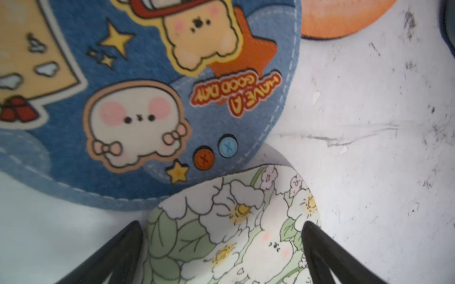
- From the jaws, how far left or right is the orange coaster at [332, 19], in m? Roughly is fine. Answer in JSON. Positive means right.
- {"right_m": 0.07}
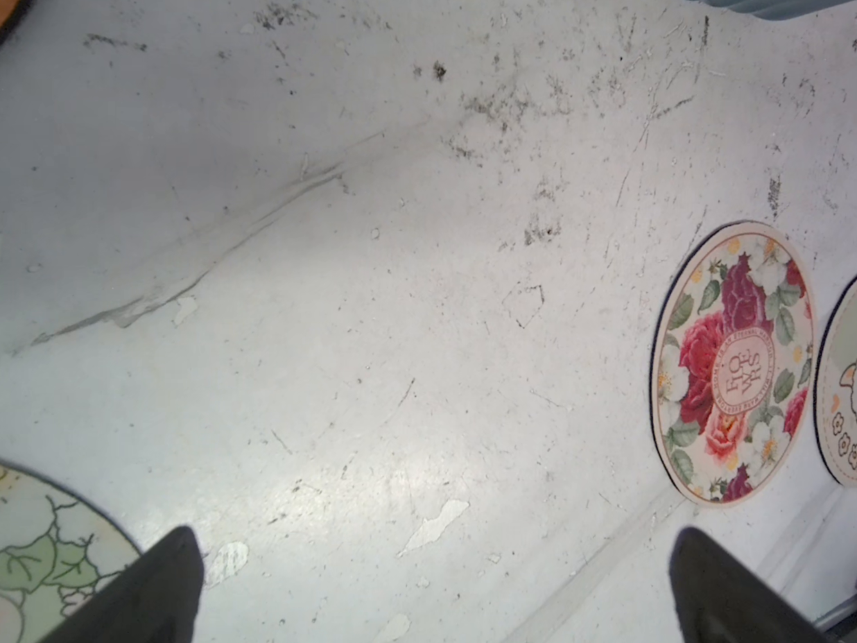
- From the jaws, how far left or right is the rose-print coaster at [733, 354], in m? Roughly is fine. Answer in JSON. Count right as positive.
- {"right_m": 0.19}
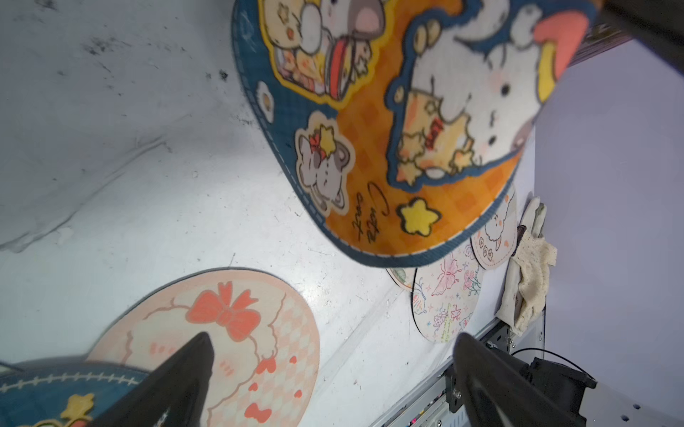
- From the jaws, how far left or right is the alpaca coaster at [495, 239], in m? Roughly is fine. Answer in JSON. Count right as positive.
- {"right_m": 0.28}
